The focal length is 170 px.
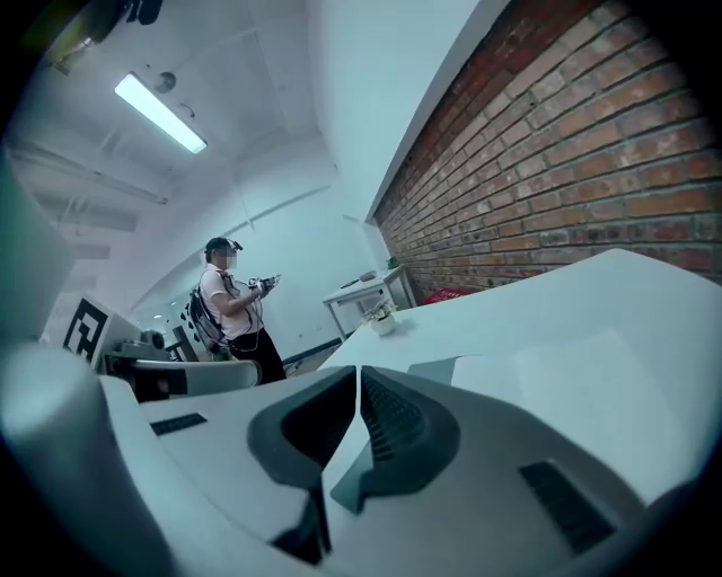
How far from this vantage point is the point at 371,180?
1.28 meters

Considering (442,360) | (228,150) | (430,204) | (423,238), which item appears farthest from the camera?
(228,150)

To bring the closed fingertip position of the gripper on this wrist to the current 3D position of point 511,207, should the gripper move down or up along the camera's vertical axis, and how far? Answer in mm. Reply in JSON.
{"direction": "up", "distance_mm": 329}

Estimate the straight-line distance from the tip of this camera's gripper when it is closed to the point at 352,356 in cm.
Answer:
29.9

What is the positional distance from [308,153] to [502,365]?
2.98 m

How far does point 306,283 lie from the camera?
7.414 feet

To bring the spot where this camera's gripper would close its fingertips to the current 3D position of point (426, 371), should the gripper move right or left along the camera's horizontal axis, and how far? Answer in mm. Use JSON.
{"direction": "right", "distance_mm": 109}

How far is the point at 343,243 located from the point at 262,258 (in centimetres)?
115.7

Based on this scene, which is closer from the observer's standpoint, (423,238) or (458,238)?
(458,238)

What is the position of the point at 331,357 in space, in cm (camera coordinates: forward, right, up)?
(41.3, -7.7, -19.3)

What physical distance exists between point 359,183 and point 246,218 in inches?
66.57

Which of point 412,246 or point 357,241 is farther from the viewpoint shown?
point 357,241

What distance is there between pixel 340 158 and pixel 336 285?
5.439ft

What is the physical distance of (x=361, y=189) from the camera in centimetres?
164.3

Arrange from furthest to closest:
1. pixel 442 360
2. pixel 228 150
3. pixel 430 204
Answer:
pixel 228 150
pixel 430 204
pixel 442 360

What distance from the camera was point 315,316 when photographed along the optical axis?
2310 mm

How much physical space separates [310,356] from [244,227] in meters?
2.12

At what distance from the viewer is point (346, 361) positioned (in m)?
0.37

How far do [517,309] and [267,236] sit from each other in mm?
2568

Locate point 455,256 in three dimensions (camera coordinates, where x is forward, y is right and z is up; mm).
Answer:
(934, 565, 161)

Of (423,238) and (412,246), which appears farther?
(412,246)

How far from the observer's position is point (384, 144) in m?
0.84

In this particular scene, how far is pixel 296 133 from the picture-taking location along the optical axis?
200.4cm

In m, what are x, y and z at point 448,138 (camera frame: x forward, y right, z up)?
(0.566, 0.389, 0.646)

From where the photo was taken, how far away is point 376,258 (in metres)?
2.23

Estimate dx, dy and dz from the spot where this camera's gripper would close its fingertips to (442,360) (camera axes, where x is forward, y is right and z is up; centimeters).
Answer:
(13.6, 13.8, -7.1)

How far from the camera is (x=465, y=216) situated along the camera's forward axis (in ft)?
2.37
